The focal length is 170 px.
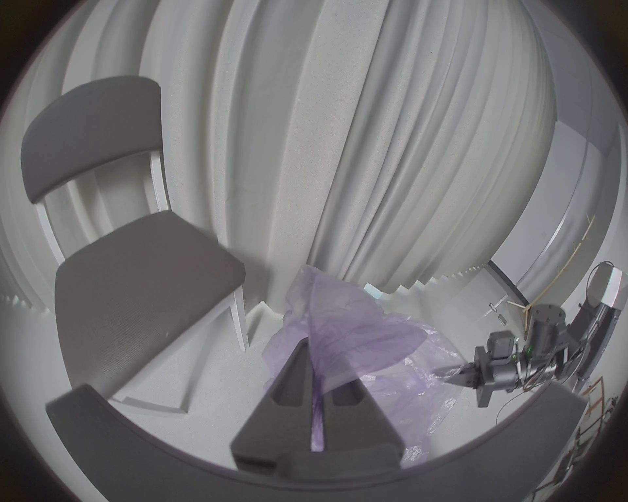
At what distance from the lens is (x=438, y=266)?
105.2 centimetres

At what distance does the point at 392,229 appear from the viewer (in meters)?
0.645

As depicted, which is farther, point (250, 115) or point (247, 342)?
point (247, 342)

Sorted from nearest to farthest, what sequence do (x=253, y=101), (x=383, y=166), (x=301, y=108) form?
(x=253, y=101)
(x=301, y=108)
(x=383, y=166)

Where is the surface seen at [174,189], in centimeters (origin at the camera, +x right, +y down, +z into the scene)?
(-36.8, -16.4, 35.3)

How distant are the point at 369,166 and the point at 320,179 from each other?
0.125 meters

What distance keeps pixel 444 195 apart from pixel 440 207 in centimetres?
5.4

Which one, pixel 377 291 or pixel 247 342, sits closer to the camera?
pixel 247 342

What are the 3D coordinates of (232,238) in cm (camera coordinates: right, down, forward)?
(-19.9, -3.4, 38.7)

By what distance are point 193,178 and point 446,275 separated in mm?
1821

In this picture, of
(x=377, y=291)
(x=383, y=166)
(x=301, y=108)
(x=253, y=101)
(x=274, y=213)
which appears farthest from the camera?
(x=377, y=291)

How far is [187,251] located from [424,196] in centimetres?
83.1

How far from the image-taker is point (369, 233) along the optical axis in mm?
528

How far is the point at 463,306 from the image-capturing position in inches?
43.01

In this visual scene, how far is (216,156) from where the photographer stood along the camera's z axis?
267mm

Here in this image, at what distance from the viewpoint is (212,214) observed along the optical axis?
0.426 metres

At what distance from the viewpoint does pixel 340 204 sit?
474 millimetres

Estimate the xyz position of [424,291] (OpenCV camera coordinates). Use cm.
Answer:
(82.3, 29.8, 113.0)

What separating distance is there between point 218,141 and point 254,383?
70.1 centimetres

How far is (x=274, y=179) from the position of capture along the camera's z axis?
40.5 cm

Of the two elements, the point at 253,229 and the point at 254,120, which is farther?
the point at 253,229

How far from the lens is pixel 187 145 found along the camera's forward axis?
0.955 ft

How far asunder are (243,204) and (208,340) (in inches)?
21.48
